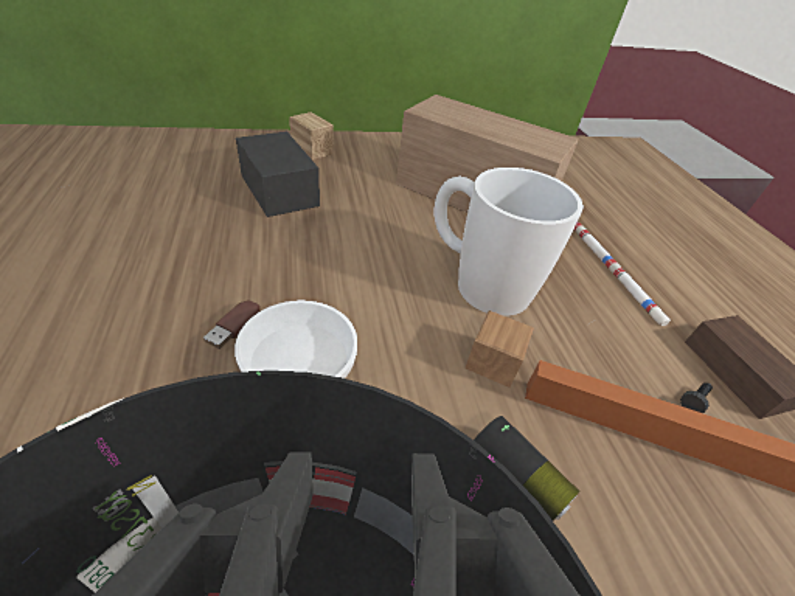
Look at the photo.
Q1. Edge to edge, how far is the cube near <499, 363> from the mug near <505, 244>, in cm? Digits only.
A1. 2.4

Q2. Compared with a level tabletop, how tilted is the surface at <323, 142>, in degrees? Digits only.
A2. 90

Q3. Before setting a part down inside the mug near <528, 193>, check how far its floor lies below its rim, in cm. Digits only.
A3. 8.1

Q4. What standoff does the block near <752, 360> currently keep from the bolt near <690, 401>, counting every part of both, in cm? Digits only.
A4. 2.2

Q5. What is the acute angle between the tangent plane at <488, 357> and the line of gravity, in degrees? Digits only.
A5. 0

